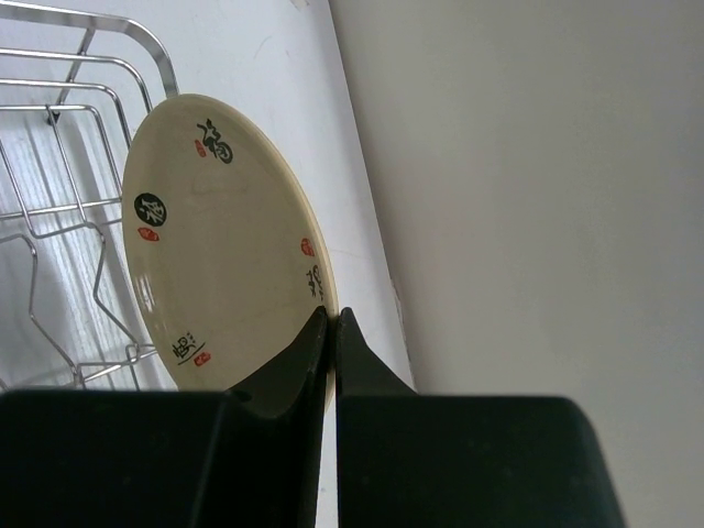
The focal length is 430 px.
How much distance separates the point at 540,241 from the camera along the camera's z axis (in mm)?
418

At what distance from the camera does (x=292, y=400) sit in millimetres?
73

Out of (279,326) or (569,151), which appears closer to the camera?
(279,326)

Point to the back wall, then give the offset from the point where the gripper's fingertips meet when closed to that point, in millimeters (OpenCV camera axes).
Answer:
(529,165), offset (173, -115, 253)

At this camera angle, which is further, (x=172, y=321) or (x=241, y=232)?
(x=172, y=321)

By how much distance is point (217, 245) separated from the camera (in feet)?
0.649

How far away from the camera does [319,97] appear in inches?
18.58

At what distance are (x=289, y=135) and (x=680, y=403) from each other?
441 millimetres

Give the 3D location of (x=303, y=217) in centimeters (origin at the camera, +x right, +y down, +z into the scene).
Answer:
(-1.7, -1.8, 14.6)

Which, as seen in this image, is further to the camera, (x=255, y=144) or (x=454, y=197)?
(x=454, y=197)

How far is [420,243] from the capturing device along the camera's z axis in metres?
0.513

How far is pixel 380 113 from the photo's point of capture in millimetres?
496

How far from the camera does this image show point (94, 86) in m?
0.266

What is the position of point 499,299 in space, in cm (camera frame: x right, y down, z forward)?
(16.0, 3.2, 46.6)

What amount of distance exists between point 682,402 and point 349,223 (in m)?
0.360

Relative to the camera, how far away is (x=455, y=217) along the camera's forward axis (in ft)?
1.546

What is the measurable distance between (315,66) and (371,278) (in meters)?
0.246

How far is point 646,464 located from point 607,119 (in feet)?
1.075
